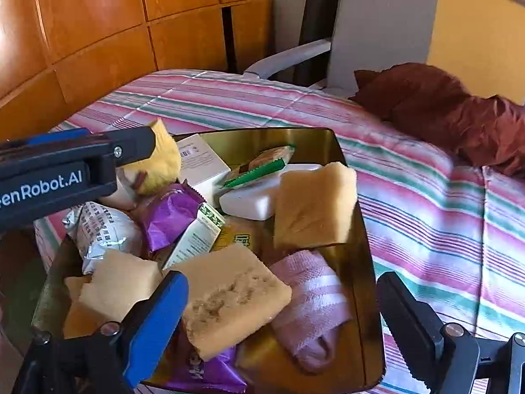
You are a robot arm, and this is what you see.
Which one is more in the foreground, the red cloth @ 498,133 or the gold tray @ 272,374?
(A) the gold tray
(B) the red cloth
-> A
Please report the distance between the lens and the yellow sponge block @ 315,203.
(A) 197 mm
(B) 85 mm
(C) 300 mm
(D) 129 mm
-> A
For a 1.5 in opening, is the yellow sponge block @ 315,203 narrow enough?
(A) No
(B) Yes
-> A
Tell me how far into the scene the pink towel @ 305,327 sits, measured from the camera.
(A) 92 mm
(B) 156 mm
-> B
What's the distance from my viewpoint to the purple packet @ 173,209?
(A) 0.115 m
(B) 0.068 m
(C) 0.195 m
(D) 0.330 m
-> C
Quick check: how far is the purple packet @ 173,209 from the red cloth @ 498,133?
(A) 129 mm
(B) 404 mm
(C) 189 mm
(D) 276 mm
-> B
